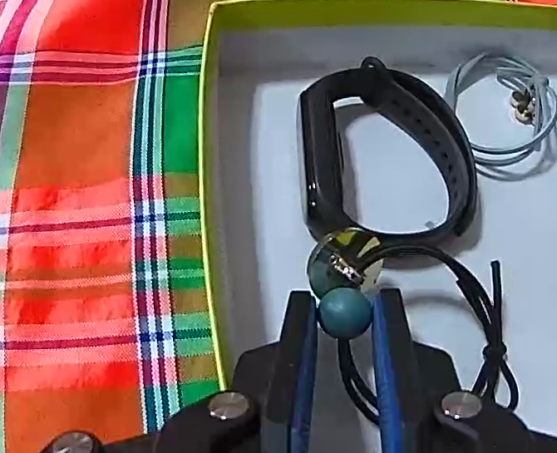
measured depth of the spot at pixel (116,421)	0.124 m
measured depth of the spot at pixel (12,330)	0.132 m
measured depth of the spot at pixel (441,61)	0.178 m
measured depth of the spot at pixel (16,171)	0.154 m
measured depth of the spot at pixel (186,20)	0.188 m
